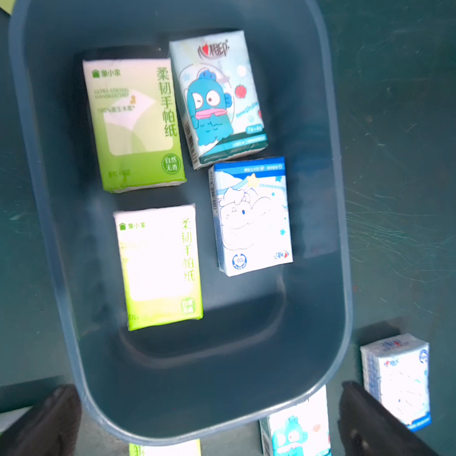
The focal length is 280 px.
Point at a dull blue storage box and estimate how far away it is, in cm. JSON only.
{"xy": [172, 383], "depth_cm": 20.1}
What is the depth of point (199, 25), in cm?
17.5
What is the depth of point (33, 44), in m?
0.13
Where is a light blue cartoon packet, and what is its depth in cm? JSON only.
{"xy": [210, 60], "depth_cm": 17.3}
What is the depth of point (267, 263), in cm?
19.6
